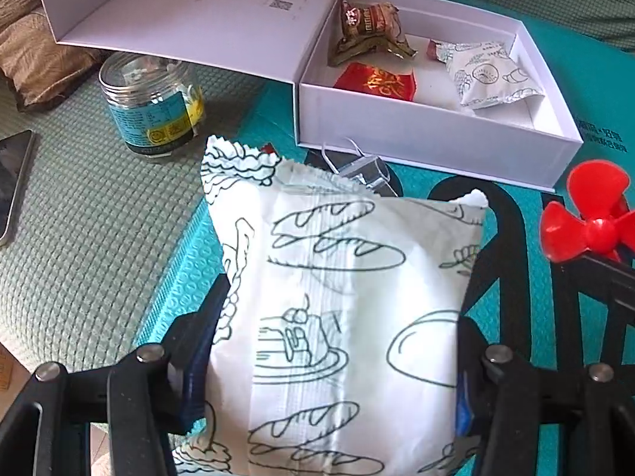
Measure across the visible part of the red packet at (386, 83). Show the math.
Real size ≈ 6.8 cm
Opposite edges: (341, 74), (415, 89)
Size in the image = √((415 - 341)² + (89 - 74)²) = 76 px
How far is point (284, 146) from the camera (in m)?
0.293
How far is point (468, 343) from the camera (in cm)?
8.0
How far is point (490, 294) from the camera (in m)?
0.219
